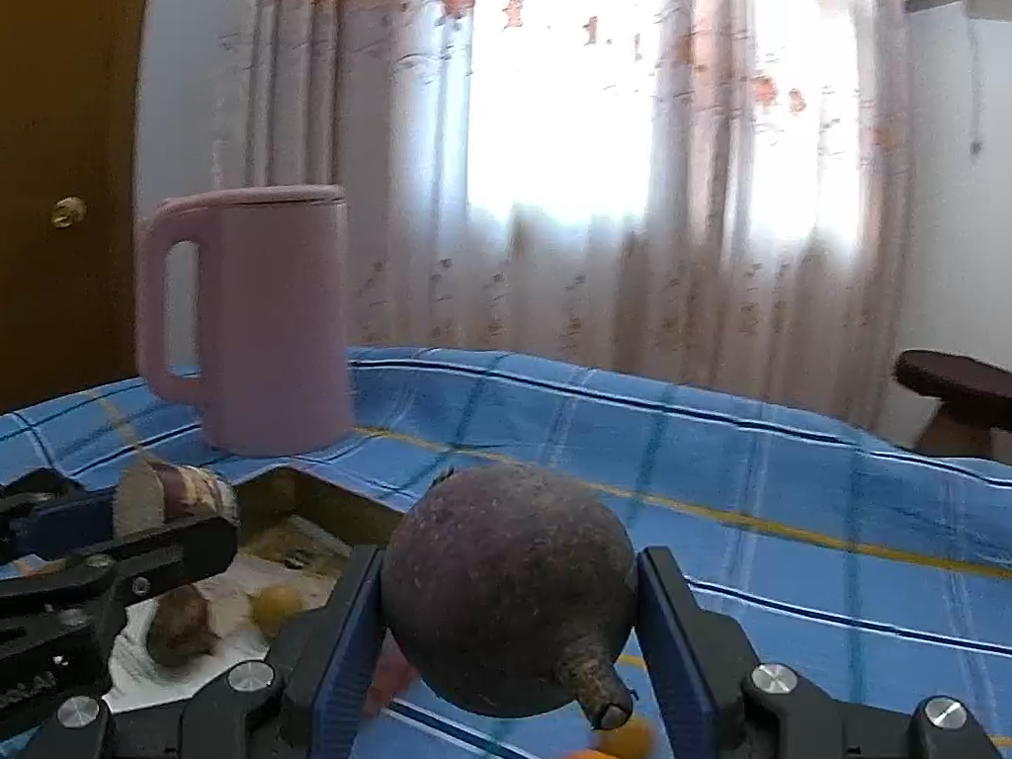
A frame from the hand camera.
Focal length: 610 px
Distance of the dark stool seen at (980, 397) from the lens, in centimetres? I'd say 148.2 cm.
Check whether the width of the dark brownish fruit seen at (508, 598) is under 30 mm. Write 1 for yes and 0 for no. 0
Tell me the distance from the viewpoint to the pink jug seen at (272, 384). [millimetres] Somewhere near 456 mm.
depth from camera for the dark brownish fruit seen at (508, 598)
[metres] Estimated at 0.092 m.
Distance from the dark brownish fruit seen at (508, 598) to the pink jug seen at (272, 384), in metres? Just about 0.411 m.
